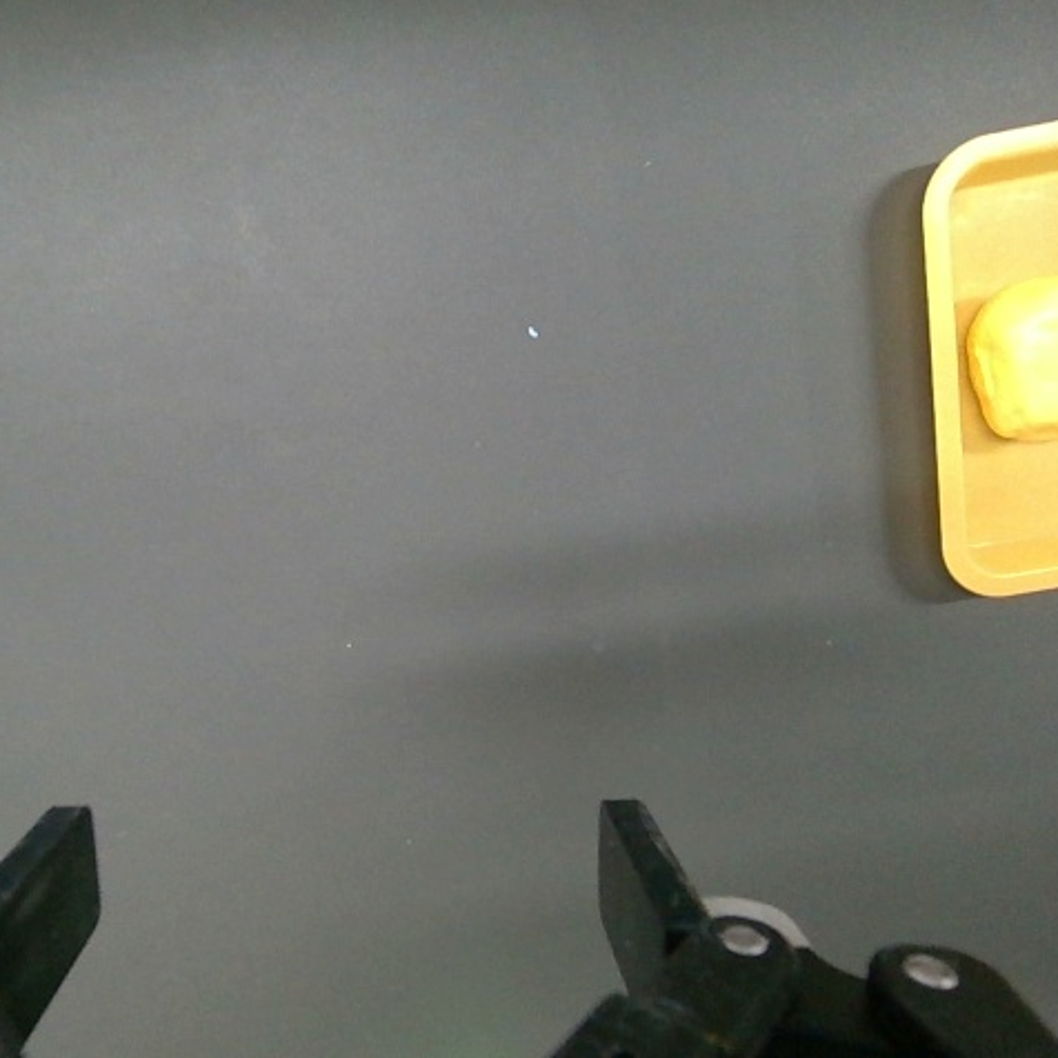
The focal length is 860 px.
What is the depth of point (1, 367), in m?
0.53
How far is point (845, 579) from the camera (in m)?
0.54
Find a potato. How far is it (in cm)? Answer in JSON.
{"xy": [1036, 361], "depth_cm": 47.2}
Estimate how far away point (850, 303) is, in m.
0.51
